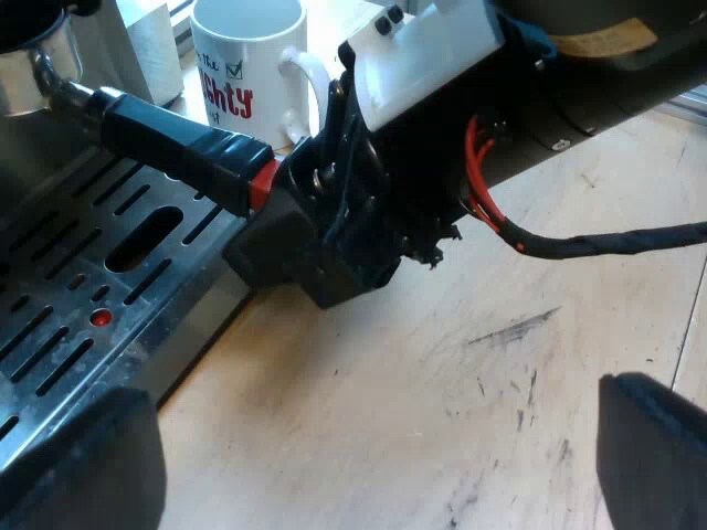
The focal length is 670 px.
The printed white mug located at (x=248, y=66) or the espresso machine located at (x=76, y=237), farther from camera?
I'd go with the printed white mug.
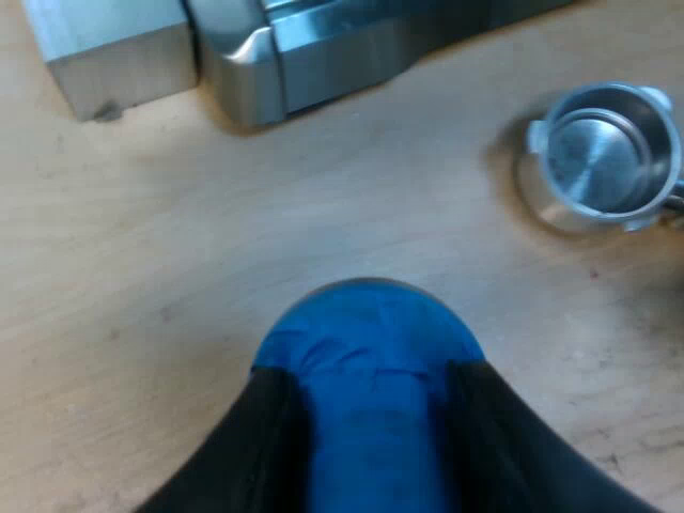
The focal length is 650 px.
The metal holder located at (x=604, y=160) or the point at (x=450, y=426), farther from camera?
I'd go with the metal holder located at (x=604, y=160).
